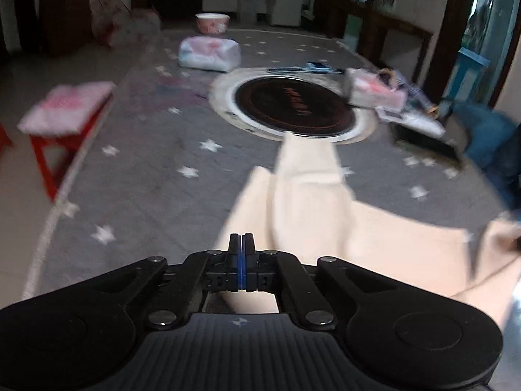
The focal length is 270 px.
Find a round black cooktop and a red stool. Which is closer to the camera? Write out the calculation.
Round black cooktop: pixel (284, 103), depth ≈ 48.0 cm
Red stool: pixel (71, 143), depth ≈ 74.9 cm
Compare the depths: 48.0 < 74.9
Closer to the camera: round black cooktop
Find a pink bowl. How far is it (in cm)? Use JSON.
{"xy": [210, 23], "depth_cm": 79.4}
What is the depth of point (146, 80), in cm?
52.4
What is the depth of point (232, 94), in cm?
49.0
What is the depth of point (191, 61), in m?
0.556
